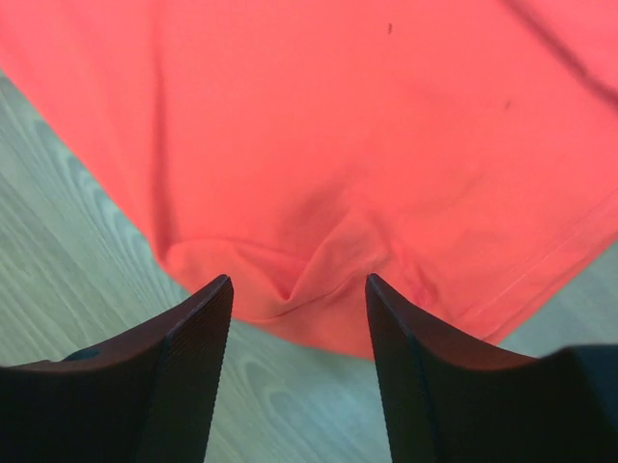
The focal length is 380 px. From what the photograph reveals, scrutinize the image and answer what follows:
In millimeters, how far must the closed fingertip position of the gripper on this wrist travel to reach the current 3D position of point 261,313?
87

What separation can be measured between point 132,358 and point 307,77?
195 millimetres

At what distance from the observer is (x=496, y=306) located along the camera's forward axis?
21.0 cm

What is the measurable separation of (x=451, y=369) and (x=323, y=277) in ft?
0.545

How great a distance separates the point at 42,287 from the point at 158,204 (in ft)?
0.325

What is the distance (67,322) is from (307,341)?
6.27 inches

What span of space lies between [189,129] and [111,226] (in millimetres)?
80

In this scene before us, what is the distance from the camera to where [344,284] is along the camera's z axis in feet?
0.728

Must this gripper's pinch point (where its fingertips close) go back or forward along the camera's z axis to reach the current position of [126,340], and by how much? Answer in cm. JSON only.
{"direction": "back", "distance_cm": 6.3}

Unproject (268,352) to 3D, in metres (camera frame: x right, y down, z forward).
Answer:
(-0.025, 0.071, 0.229)

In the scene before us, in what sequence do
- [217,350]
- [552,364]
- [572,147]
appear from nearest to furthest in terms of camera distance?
[552,364] < [217,350] < [572,147]

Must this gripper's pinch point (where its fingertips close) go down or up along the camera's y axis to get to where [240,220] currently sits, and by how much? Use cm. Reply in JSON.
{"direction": "up", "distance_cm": 2.8}

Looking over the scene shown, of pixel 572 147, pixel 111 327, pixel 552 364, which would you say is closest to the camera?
pixel 552 364

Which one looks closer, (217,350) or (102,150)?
(217,350)

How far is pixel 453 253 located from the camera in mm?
213

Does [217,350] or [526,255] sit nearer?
[217,350]

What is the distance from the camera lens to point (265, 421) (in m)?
0.230

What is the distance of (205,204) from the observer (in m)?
0.235

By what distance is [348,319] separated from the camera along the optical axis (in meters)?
0.222

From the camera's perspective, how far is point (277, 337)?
228 mm

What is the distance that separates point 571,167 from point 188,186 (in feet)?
0.724

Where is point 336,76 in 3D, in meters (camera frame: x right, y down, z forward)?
(0.015, -0.092, 0.223)

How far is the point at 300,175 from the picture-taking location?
0.226m

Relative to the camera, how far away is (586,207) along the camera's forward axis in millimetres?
205

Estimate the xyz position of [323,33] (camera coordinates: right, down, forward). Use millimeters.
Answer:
(7, -119, 223)

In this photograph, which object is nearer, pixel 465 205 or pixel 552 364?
pixel 552 364

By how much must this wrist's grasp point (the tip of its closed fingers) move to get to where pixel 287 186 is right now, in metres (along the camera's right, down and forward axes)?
(-0.009, -0.048, 0.078)
